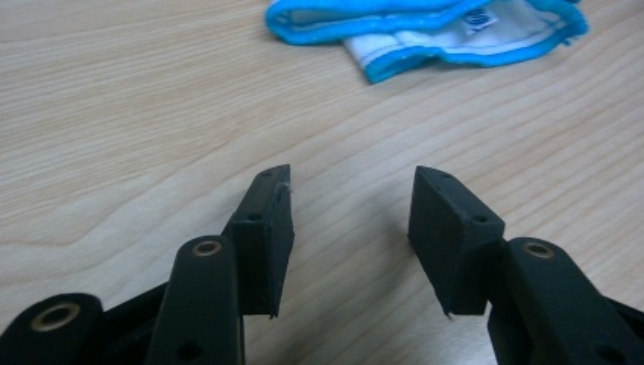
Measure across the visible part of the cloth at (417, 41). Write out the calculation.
Real size ~ 13.1 cm
Edge pixels: (284, 41), (568, 41)
Size in the image = 568 - 284 = 284 px
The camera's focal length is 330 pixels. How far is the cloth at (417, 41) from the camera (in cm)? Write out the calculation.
Distance = focal length * real size / size in the image = 330 * 13.1 / 284 = 15.2 cm
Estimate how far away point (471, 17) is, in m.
0.144
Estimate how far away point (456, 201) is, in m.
0.074
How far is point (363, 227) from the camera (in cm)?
11.1
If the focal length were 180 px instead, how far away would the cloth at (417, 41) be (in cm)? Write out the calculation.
Distance = focal length * real size / size in the image = 180 * 13.1 / 284 = 8.3 cm
